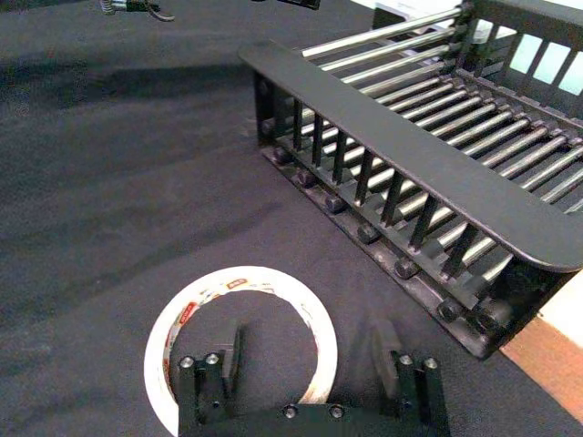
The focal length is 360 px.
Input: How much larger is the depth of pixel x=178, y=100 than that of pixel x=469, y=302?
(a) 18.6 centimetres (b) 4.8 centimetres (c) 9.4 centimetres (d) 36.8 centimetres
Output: a
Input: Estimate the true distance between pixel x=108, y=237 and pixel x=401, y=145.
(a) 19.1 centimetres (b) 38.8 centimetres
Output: a
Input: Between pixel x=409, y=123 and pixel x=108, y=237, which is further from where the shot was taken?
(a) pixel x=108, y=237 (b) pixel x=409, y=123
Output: a
